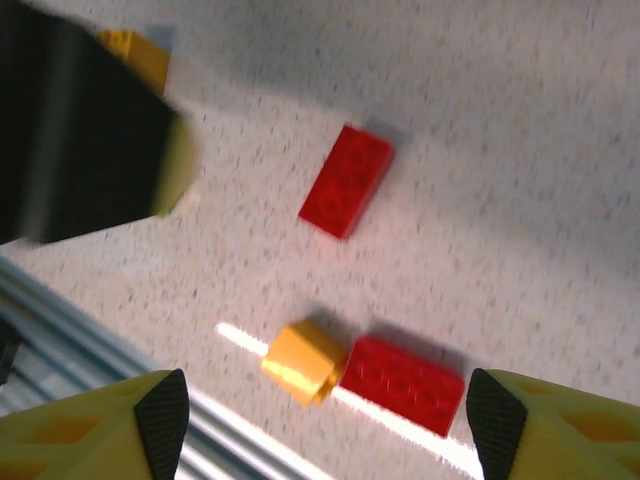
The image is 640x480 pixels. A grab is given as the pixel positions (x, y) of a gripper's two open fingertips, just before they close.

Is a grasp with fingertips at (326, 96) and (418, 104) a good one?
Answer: No

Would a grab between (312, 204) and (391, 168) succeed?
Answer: No

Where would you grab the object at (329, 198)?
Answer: [[314, 168], [389, 206]]

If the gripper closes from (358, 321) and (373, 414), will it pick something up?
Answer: Yes

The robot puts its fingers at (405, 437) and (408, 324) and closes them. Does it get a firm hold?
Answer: Yes

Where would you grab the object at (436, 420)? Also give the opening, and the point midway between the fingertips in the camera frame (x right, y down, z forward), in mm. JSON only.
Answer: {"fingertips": [[357, 405], [373, 318]], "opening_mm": 54, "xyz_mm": [27, 72, 237]}

